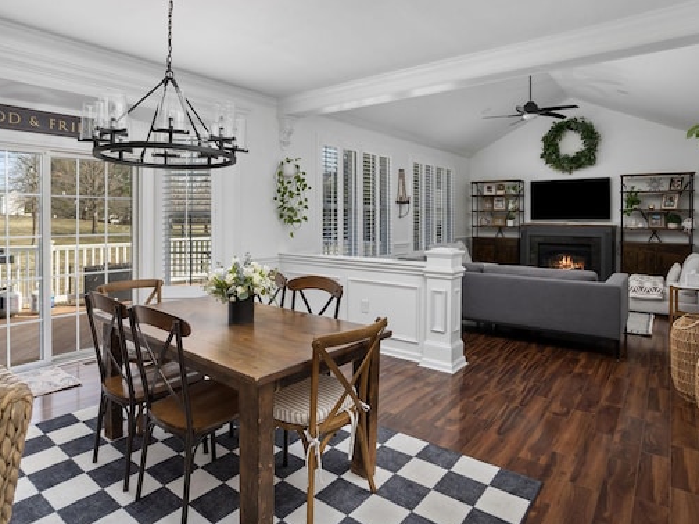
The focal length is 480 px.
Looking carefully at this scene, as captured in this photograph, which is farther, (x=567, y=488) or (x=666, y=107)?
(x=666, y=107)

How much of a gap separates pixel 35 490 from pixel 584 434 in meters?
3.09

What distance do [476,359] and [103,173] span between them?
3822 millimetres

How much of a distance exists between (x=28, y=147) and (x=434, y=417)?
3.72 metres

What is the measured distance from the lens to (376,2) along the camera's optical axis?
2.98 meters

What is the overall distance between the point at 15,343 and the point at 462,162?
26.8 feet

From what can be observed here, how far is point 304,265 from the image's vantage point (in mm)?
5271

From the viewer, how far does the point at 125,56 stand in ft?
12.5

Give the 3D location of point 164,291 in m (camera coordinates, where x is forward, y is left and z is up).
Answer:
(4.55, 1.80, -0.29)

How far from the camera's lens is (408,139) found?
24.9 feet

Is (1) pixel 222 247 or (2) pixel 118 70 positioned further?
(1) pixel 222 247

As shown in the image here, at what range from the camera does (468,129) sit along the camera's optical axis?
8.30m

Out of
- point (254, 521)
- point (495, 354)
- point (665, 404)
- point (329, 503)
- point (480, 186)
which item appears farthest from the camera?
point (480, 186)

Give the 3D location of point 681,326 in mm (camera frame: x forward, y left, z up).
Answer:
(3732, -2509, -484)

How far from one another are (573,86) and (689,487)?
654 centimetres

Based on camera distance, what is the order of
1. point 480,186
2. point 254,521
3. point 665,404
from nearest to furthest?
point 254,521 < point 665,404 < point 480,186

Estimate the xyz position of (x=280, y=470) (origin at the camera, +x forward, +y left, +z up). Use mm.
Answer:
(2552, 368, -1110)

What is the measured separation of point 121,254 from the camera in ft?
14.1

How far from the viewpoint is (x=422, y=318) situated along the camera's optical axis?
4429 mm

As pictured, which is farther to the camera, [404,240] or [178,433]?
[404,240]

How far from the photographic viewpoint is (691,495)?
95.5 inches

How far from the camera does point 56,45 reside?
3.39 meters

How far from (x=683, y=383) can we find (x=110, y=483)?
391 cm
